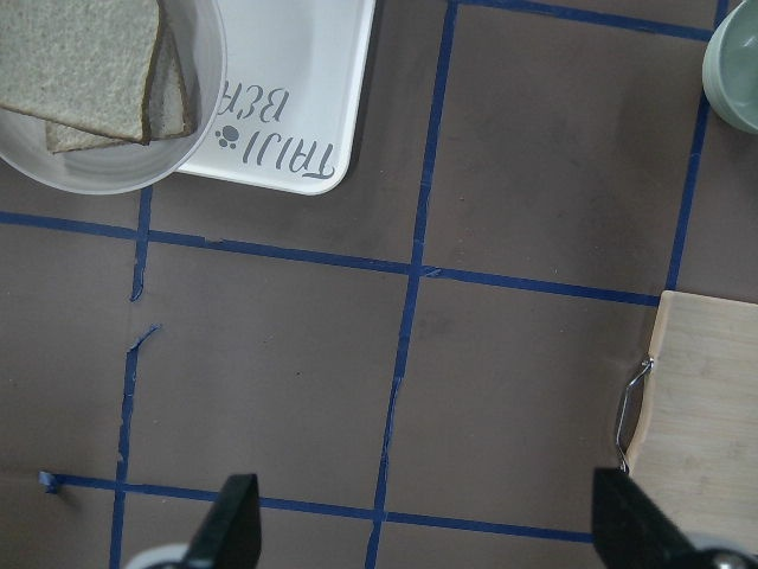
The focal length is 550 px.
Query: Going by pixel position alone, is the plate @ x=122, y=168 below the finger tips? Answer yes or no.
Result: no
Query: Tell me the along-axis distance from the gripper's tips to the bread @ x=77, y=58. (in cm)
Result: 20.6 cm
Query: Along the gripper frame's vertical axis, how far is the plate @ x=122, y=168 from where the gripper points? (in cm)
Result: up: 11.9 cm
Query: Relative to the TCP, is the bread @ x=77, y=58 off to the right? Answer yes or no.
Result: no
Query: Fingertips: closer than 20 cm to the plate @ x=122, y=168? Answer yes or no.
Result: no
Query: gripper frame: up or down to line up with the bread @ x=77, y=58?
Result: up
